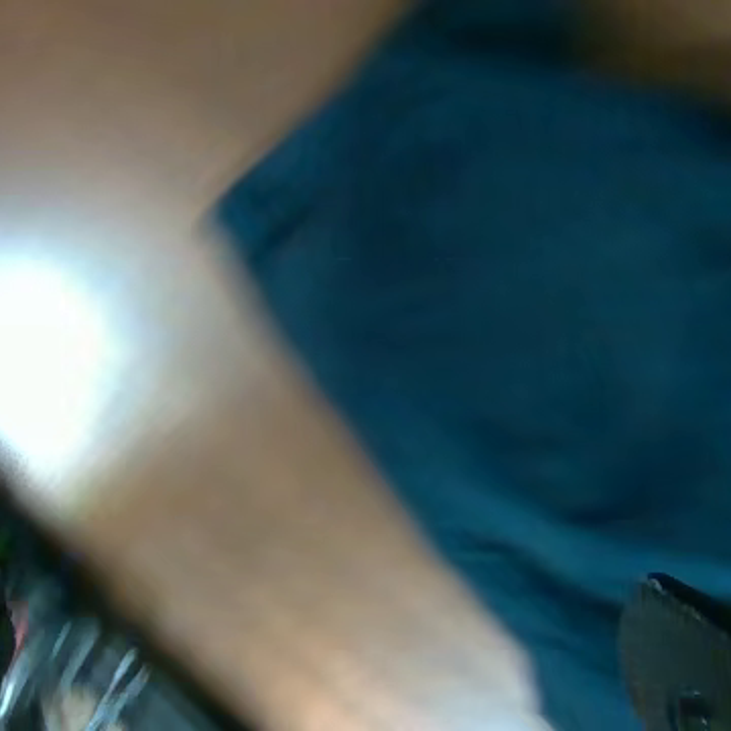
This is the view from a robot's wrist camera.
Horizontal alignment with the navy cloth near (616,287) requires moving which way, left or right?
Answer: right
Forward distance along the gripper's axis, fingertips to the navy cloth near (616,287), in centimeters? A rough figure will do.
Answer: approximately 24cm
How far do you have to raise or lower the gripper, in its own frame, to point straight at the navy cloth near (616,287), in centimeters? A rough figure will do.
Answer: down: 3cm
